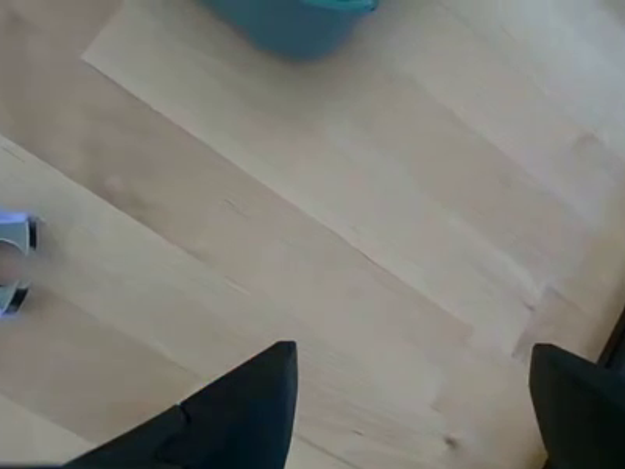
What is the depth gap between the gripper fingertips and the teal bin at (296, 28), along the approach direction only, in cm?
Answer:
Roughly 13.5 cm.
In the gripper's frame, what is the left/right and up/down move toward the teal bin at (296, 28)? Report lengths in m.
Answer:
0.041 m left and 0.079 m up.
